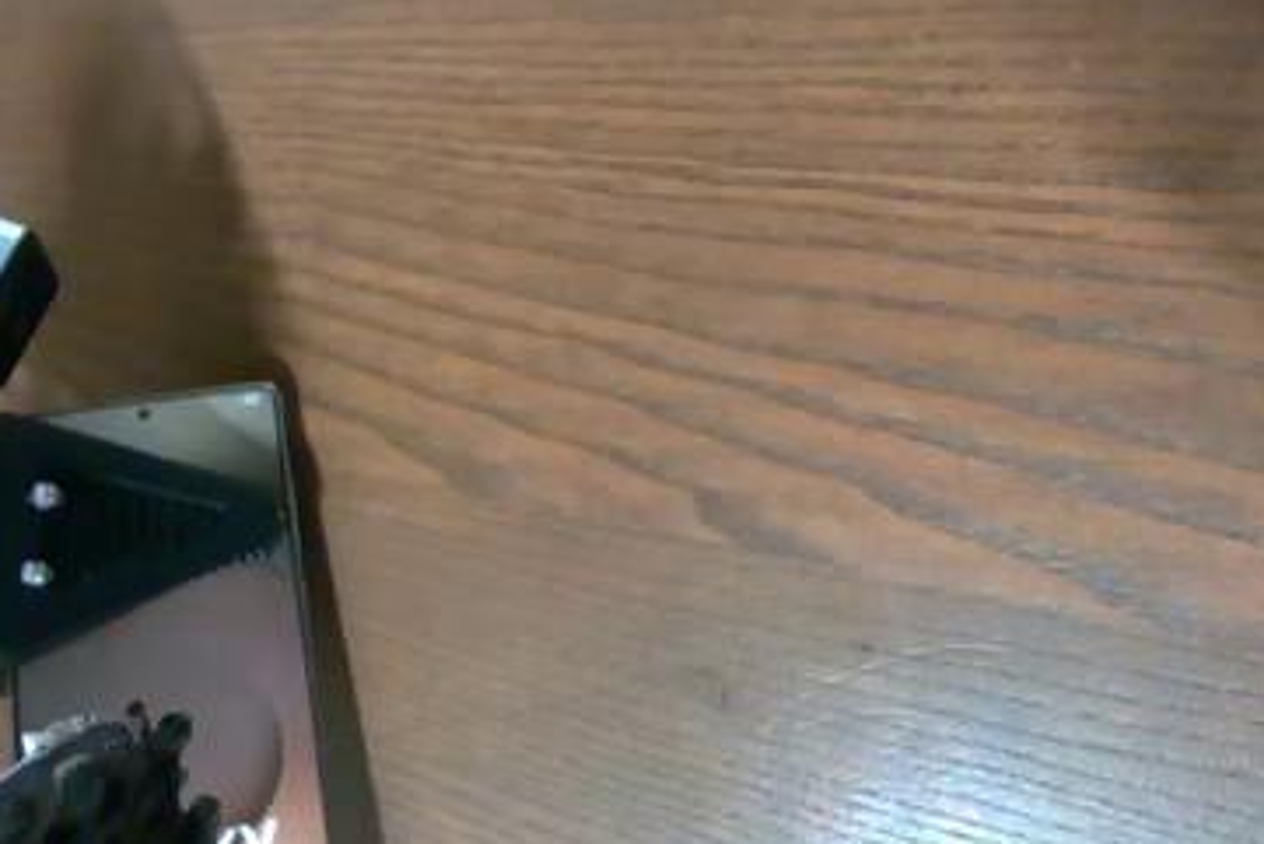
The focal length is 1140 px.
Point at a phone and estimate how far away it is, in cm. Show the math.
Location: (204, 653)
Edges: (17, 705), (309, 675)
Apparent size = √((309 - 17)² + (705 - 675)²) = 294 px
Real size ≈ 7.6 cm
Depth = focal length × real size / apparent size = 1140 × 7.6 / 294 = 29.5 cm
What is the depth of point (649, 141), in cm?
30.0
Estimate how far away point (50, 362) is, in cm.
41.5
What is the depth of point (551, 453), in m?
0.304
